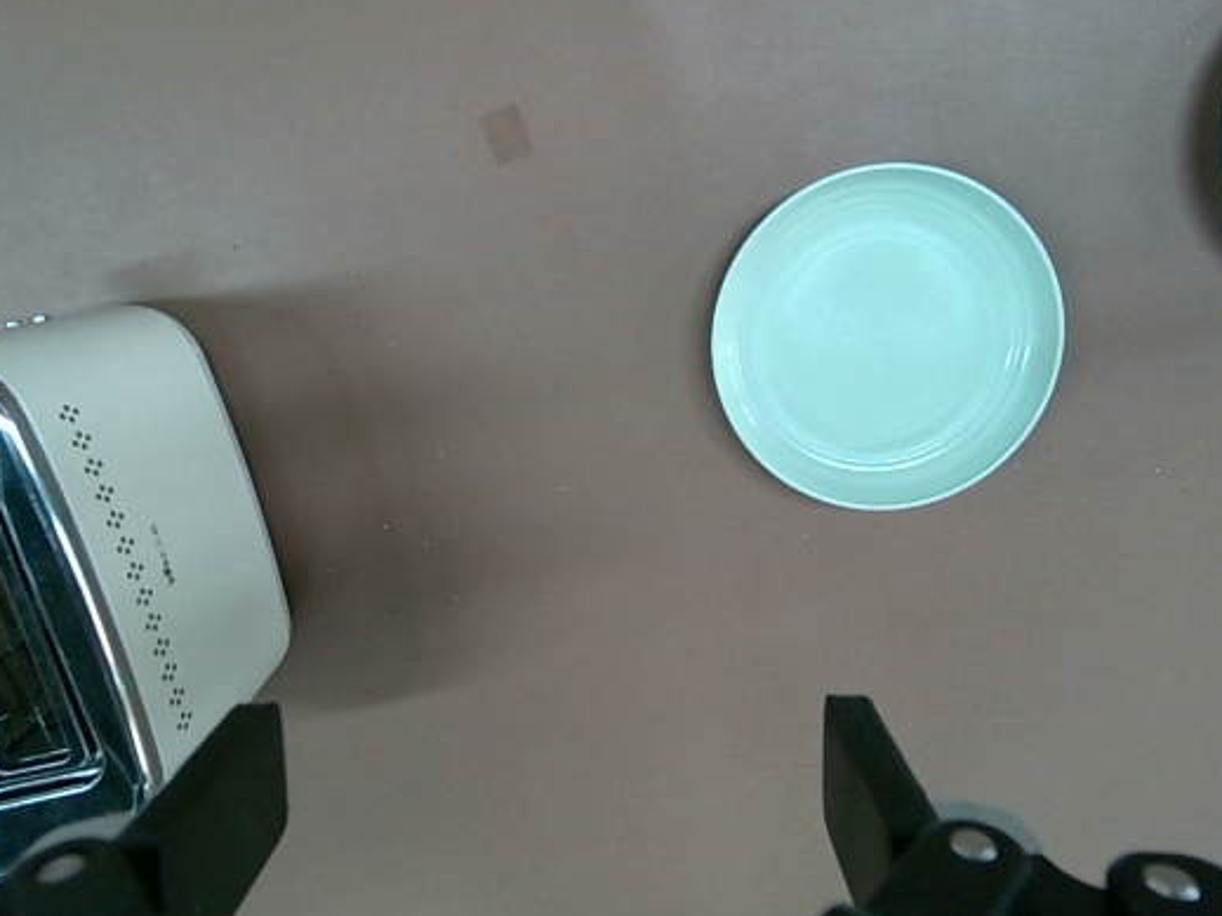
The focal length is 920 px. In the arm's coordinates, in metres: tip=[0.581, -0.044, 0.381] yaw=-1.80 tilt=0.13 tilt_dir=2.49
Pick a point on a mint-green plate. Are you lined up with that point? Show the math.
Mint-green plate: pixel (888, 312)
Spot straight below the gripper: (633, 347)
Error right in the picture ≈ 0.148 m
Error up in the picture ≈ 0.020 m
Picture right, in the arm's axes = (cos(yaw), sin(yaw)) = (cos(-1.80), sin(-1.80)) = (-0.227, -0.974)
Picture up, in the arm's axes = (-sin(yaw), cos(yaw)) = (0.974, -0.227)
Move = error right × picture right + error up × picture up = 0.148 × (-0.227, -0.974) + 0.020 × (0.974, -0.227) = (-0.014, -0.149) m
New position = tip + move = (0.581, -0.044) + (-0.014, -0.149) = (0.567, -0.193) m
Length of the move = √((-0.014)² + (-0.149)²) = 0.150 m
Lined up (within 0.02 m)? 0.150 ≥ 0.02, so no
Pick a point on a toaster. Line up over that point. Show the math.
Toaster: pixel (62, 528)
Spot straight below the gripper: (633, 347)
Error right in the picture ≈ -0.240 m
Error up in the picture ≈ -0.044 m
Picture right, in the arm's axes = (cos(yaw), sin(yaw)) = (cos(-1.80), sin(-1.80)) = (-0.227, -0.974)
Picture up, in the arm's axes = (-sin(yaw), cos(yaw)) = (0.974, -0.227)
Move = error right × picture right + error up × picture up = -0.240 × (-0.227, -0.974) + (-0.044) × (0.974, -0.227) = (0.012, 0.244) m
New position = tip + move = (0.581, -0.044) + (0.012, 0.244) = (0.593, 0.200) m
Length of the move = √(0.012² + 0.244²) = 0.244 m
Lined up to begin with (within 0.02 m)? 0.244 ≥ 0.02, so no
